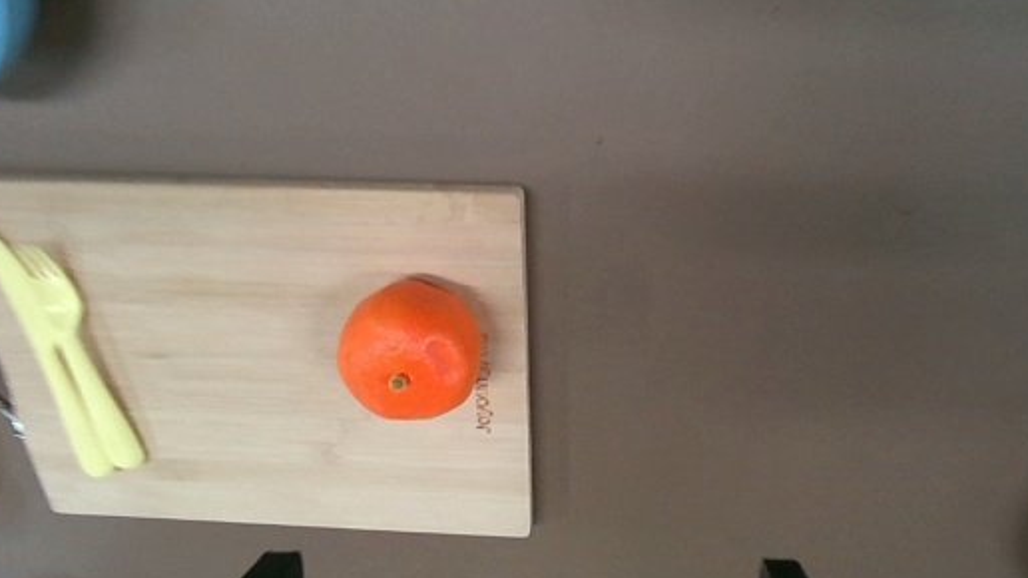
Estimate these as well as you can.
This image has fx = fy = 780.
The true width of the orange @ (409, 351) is 7.1 centimetres.
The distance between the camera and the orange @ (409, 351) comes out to 38.5 centimetres.
